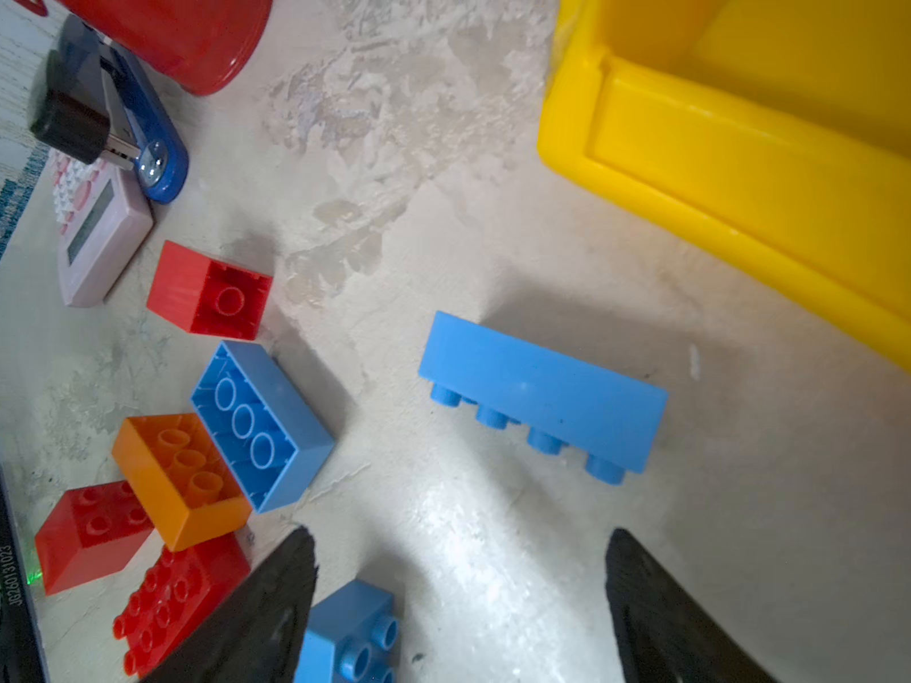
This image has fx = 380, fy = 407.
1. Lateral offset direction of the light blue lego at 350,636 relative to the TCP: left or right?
Looks like left.
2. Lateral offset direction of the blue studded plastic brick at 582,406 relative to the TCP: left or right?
Looks like right.
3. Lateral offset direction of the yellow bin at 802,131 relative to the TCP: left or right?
Looks like right.
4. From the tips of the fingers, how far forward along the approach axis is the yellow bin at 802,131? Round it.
That'd be 0.02 m.
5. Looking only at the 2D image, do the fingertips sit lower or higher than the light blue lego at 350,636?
In the 2D image, the fingertips appear higher than the light blue lego at 350,636.
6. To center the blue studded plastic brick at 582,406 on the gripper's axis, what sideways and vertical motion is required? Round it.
It's 0.03 m to the right and 0.03 m up.
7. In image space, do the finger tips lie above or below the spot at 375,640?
In the photo, the finger tips are above the spot at 375,640.
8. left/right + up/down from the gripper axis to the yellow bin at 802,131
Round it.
To line the gripper up with the yellow bin at 802,131 in its own frame, it should move 0.06 m to the right and 0.09 m up.
